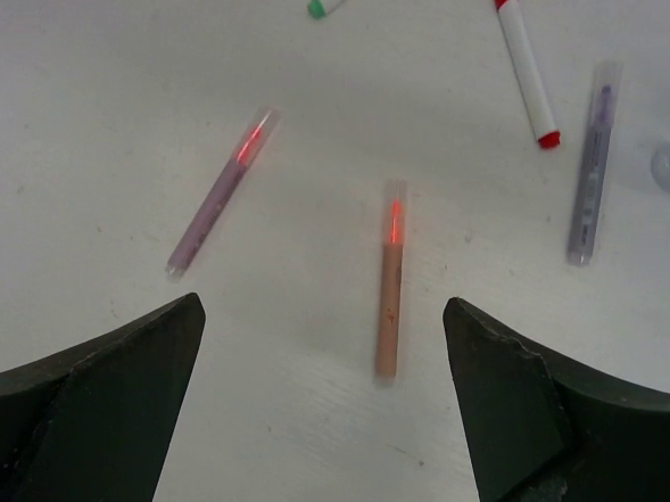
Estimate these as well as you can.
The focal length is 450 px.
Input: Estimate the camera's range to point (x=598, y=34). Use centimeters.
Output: Approximately 26.5 cm
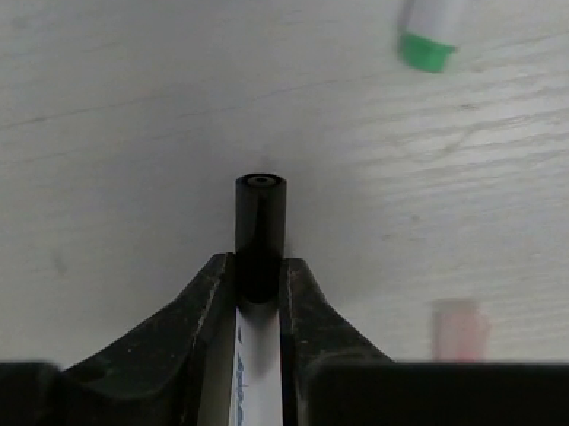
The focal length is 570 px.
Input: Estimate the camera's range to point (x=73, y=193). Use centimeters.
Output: Approximately 15.0 cm
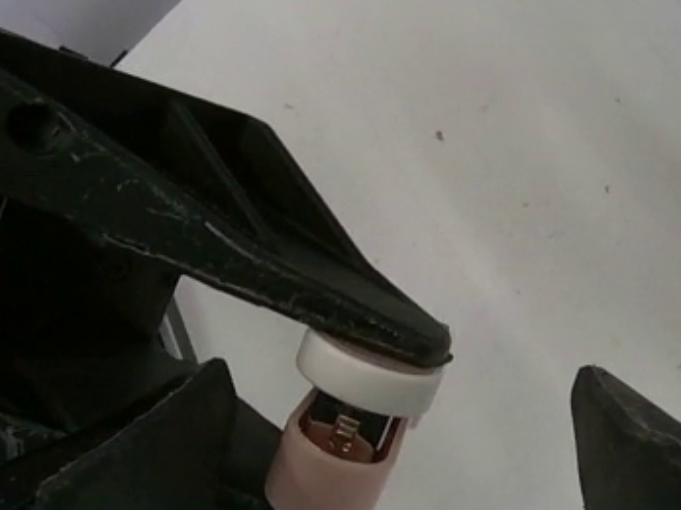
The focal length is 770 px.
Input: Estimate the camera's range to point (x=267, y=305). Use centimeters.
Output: Approximately 13.8 cm
